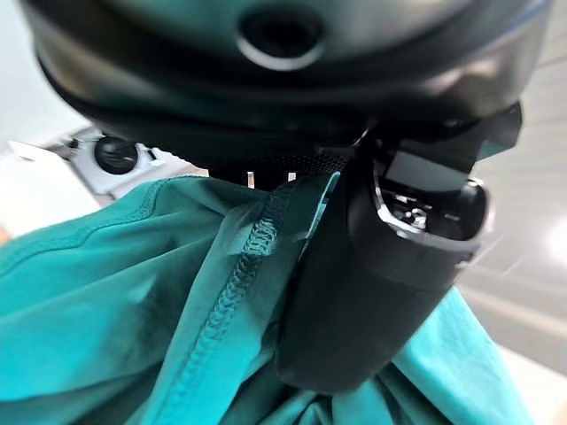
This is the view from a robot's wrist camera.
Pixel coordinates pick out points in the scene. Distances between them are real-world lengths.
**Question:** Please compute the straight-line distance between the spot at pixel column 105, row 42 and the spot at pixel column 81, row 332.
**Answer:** 3.3 inches

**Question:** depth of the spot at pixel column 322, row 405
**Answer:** 3.3 inches

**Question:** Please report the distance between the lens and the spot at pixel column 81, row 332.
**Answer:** 3.3 inches

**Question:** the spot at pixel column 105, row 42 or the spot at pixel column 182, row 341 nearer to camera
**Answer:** the spot at pixel column 105, row 42

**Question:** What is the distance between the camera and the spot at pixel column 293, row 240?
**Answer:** 3.1 inches

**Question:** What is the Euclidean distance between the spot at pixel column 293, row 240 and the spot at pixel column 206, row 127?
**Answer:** 1.5 inches

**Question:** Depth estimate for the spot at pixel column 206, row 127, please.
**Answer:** 2.5 inches

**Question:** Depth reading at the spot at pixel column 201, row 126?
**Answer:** 2.5 inches

